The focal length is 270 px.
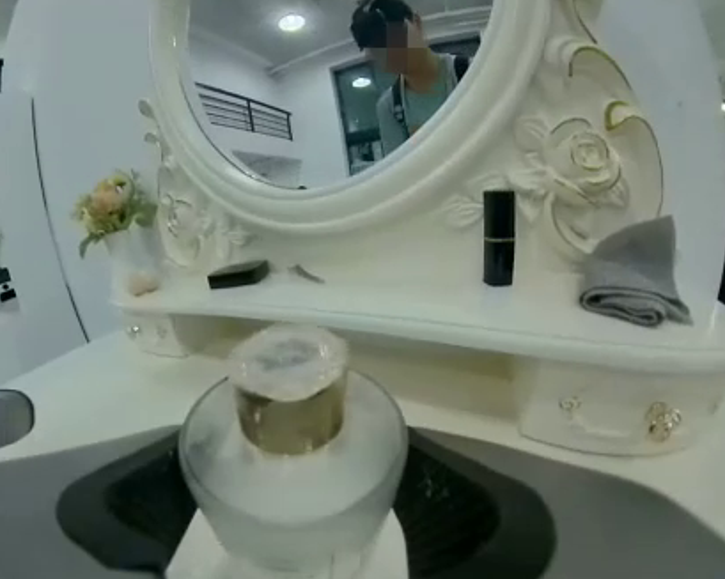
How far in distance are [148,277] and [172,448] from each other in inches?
14.60

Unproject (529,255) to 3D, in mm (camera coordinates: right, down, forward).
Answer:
(145, -28, 226)

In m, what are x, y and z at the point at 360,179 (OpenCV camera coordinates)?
(0.001, -0.108, 0.256)

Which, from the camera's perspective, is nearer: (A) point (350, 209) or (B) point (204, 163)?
(A) point (350, 209)

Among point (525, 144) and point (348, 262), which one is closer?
point (525, 144)

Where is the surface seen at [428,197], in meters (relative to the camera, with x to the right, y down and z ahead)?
(0.062, -0.083, 0.245)

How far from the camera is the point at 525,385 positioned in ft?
0.584

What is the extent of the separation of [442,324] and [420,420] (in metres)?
0.089

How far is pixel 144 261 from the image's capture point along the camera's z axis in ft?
1.408

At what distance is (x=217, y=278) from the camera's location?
0.285 m

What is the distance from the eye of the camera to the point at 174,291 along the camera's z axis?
0.307 meters

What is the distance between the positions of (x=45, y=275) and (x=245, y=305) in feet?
4.774

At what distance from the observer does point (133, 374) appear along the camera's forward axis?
263 millimetres

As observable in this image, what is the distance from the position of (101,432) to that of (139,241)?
1.342ft

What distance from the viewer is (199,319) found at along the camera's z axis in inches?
12.77

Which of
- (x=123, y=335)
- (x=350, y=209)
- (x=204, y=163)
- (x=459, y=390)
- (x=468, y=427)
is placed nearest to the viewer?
(x=468, y=427)

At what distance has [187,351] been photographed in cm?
30.8

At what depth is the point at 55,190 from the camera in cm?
61.3

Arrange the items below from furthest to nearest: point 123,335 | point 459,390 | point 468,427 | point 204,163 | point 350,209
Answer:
point 123,335 → point 204,163 → point 350,209 → point 459,390 → point 468,427

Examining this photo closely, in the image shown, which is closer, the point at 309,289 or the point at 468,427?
the point at 468,427

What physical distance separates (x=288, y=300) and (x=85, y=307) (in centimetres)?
129.3

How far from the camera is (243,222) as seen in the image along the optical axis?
1.067ft

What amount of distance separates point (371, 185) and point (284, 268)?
0.491 feet
